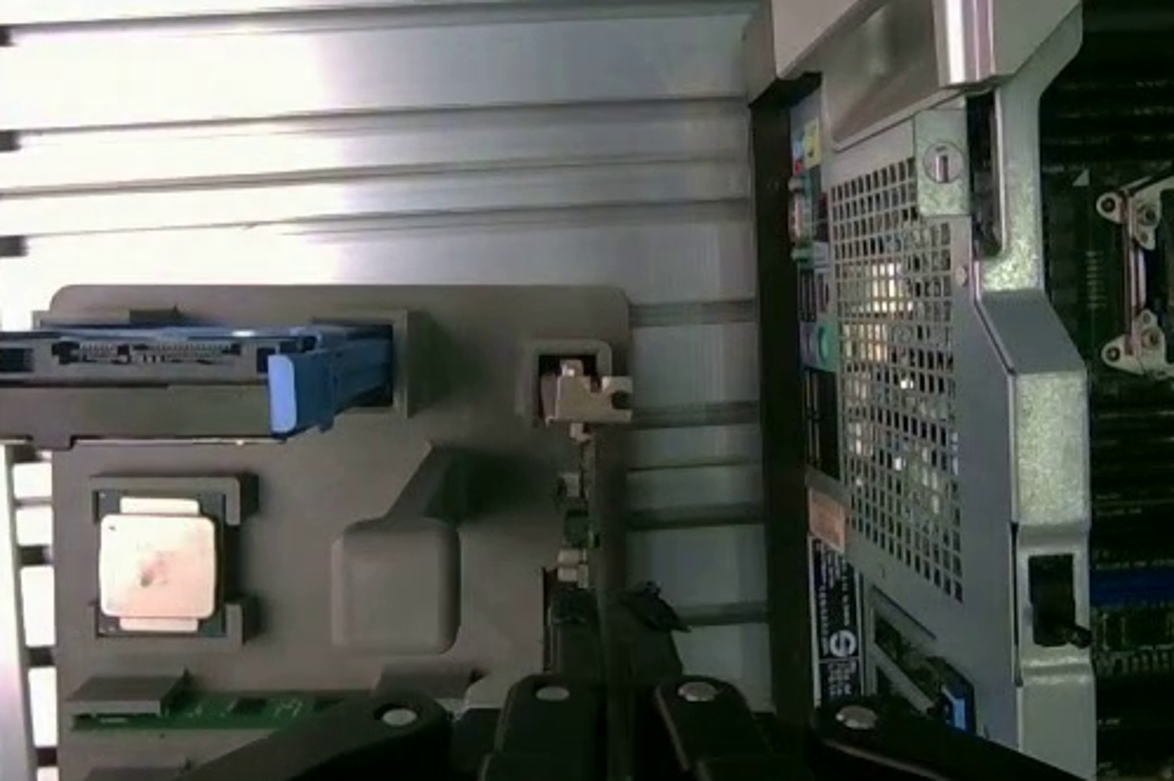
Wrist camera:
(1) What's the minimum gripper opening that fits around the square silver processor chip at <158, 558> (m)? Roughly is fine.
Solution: ~0.04 m
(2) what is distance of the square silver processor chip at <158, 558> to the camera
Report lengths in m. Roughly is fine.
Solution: ~0.34 m
